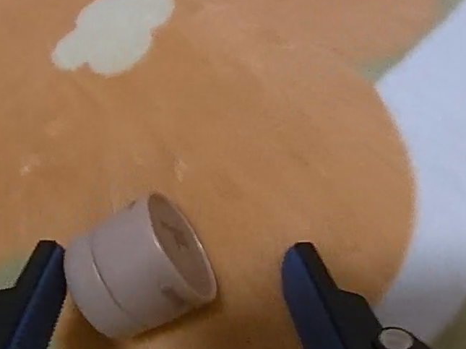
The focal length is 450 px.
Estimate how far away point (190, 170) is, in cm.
13.6
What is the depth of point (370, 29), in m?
0.151
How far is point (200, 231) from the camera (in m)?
0.127
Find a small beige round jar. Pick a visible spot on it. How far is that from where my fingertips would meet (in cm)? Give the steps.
Where the fingertips would meet: pixel (174, 263), depth: about 12.9 cm
Small beige round jar: pixel (141, 272), depth: about 10.3 cm
Ahead = object depth - fingertip depth = 10.3 - 12.9 = -2.6 cm
Right of the fingertips: about -0.8 cm
Down from the fingertips: about -0.5 cm
Straight-line distance = sqrt(ahead^2 + right^2 + down^2) = sqrt((-2.6)^2 + (-0.8)^2 + (-0.5)^2) = 2.8 cm
